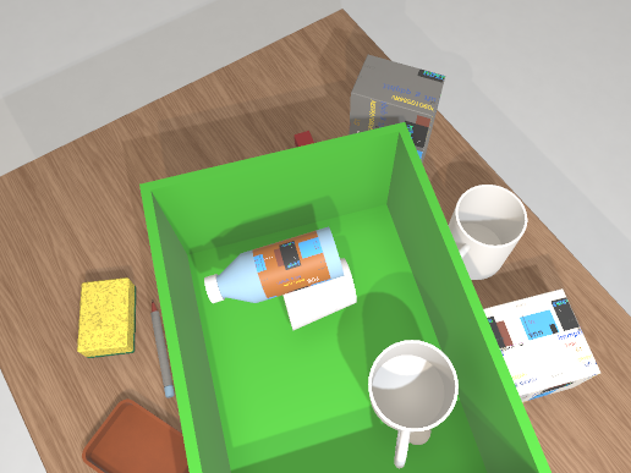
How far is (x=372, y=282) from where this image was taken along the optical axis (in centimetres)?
74.2

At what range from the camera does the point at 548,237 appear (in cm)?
76.7

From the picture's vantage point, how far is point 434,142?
841 millimetres

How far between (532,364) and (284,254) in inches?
11.64

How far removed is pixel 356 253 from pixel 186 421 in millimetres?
334

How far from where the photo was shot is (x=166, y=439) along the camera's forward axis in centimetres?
66.4

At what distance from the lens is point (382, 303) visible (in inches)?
28.69

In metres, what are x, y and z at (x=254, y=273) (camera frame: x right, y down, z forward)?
(-0.063, 0.039, 0.607)

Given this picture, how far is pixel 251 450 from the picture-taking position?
0.655 meters

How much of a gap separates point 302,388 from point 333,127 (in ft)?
1.272

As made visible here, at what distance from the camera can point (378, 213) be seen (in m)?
0.787

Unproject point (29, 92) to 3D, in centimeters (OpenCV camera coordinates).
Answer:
(-96.0, -48.6, 199.2)

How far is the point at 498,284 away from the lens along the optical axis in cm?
73.9

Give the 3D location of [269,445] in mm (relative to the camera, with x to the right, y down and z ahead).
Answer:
(-52, 241, 657)

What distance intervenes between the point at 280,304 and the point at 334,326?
75mm

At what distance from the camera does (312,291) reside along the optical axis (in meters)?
0.661
